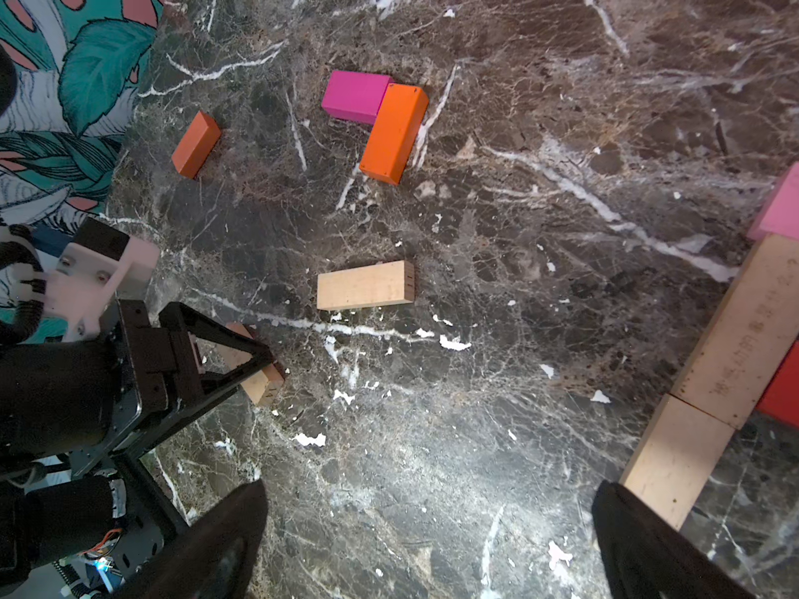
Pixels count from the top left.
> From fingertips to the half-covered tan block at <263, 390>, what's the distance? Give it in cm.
21.3
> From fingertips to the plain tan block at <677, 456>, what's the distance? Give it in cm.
12.1
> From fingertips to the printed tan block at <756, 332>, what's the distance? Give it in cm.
15.0
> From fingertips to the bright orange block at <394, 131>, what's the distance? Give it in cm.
21.7
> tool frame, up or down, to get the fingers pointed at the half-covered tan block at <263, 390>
down
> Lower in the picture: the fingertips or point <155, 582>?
point <155, 582>
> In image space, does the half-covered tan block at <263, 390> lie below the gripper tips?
no
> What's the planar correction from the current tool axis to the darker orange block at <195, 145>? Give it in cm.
24.4 to the left / 7.3 up
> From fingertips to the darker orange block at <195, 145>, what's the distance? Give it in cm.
40.9
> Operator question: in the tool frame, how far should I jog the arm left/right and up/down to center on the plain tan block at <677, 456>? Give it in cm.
10.9 to the right / 3.2 down
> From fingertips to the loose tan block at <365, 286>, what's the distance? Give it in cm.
15.7
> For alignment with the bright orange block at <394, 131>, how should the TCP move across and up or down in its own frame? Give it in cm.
2.4 to the left / 8.6 up
